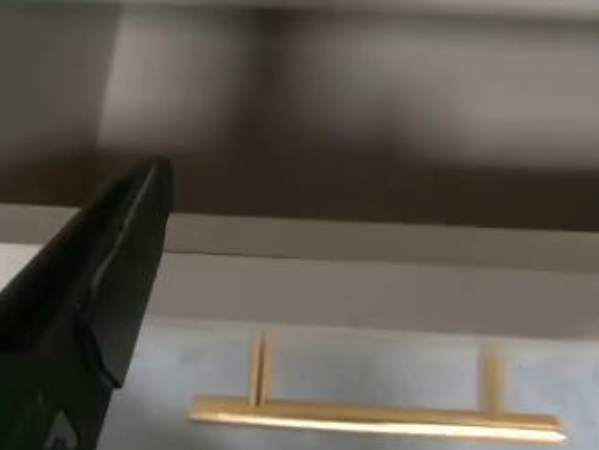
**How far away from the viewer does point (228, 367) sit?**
25.4 inches

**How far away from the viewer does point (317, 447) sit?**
24.5 inches

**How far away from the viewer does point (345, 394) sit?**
24.8 inches

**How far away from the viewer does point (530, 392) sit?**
23.7 inches

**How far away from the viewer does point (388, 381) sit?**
24.5 inches

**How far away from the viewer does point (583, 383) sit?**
23.4 inches

